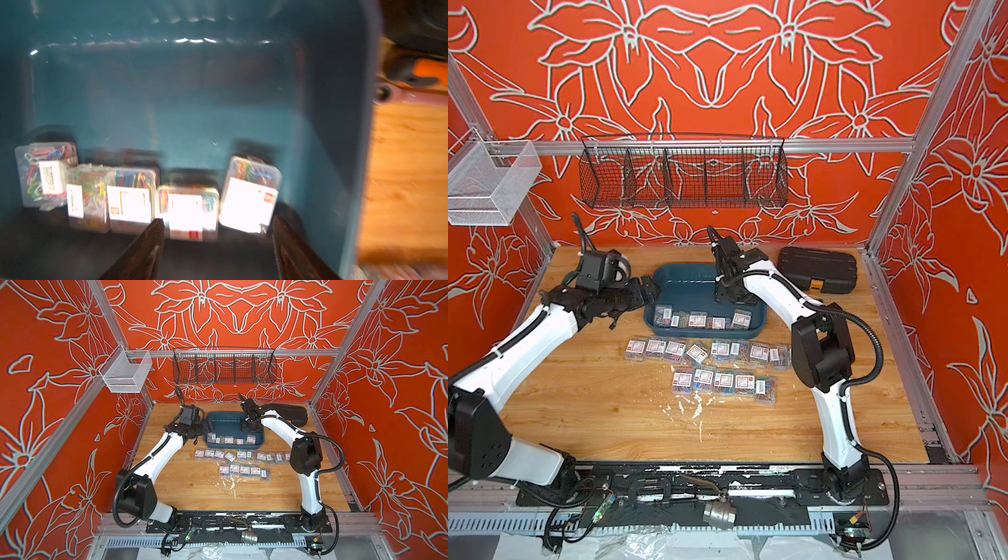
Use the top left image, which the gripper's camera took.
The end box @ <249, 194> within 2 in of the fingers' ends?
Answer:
no
